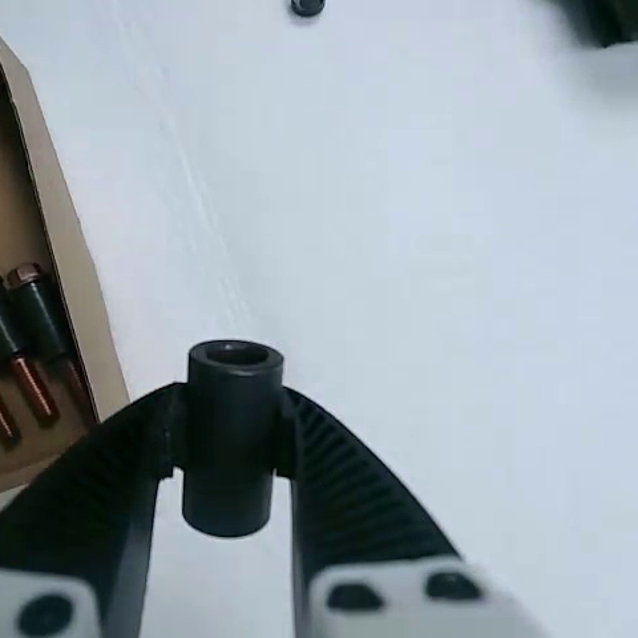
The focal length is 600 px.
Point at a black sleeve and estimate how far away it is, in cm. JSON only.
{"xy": [233, 459], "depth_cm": 12.8}
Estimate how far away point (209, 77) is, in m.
0.28
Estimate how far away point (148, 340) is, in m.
0.27
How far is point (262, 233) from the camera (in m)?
0.27
